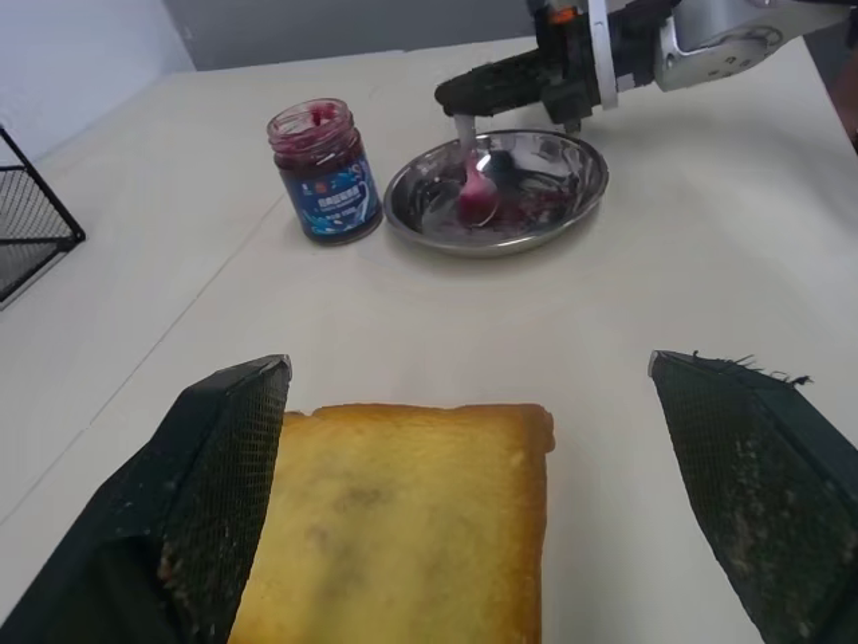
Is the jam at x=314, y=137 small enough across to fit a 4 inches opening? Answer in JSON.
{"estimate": true}
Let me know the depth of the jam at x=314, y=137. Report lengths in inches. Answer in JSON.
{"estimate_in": 12.0}
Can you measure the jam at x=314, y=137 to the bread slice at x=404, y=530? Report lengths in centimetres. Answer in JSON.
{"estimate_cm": 22.6}
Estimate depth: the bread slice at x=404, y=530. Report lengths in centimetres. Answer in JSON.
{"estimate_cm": 18.0}
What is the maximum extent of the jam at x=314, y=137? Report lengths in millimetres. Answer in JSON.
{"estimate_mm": 89}
